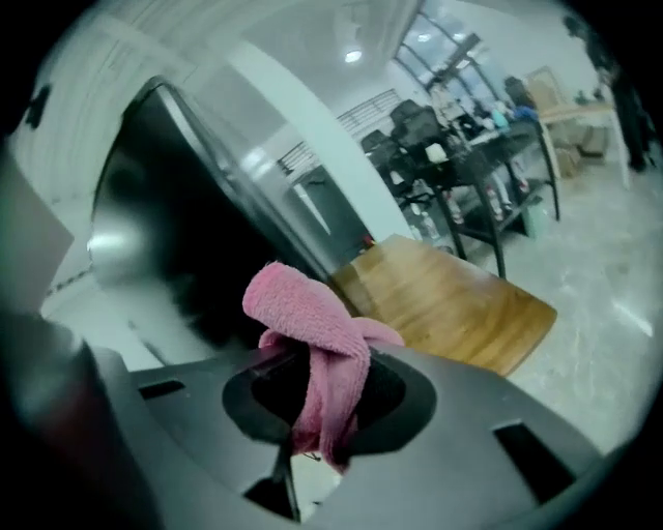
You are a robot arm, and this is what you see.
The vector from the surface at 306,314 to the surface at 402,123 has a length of 1.9 m.
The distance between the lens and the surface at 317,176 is 1.3 m.
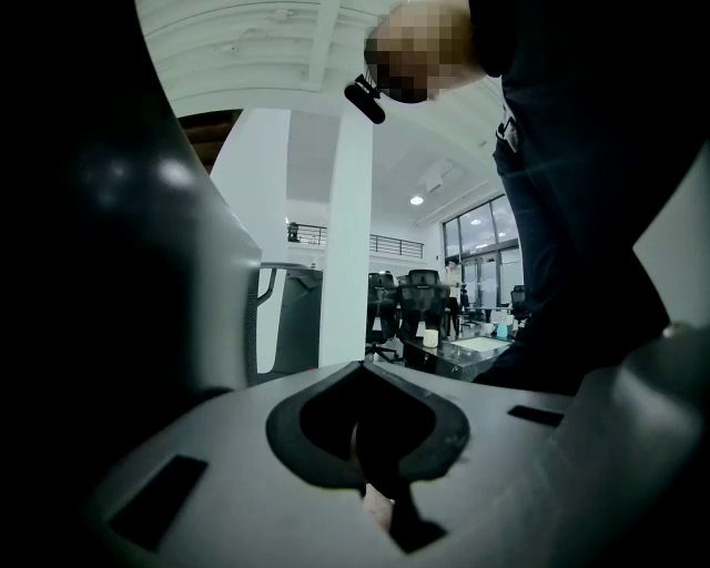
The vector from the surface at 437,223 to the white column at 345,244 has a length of 7.5 m.
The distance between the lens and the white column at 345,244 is 0.8 m.
